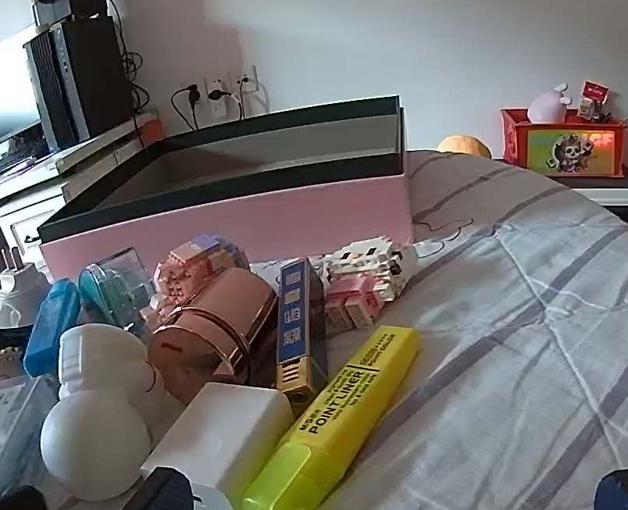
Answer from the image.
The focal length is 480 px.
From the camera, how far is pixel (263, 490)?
5.3 inches.
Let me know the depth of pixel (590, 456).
5.0 inches.
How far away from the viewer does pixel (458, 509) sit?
4.9 inches.
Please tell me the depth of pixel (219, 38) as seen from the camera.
53.9 inches.
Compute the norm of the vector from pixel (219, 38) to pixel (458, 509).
58.8 inches.
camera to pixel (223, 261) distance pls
9.4 inches.
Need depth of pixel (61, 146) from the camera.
49.1 inches.
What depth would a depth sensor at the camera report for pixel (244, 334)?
7.7 inches.
